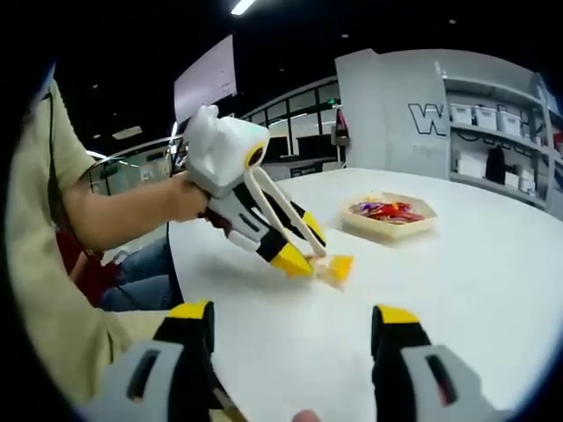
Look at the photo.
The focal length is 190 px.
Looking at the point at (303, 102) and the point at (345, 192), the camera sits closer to the point at (345, 192).
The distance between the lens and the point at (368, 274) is 20.8 centimeters.
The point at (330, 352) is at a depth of 12.1 centimeters.
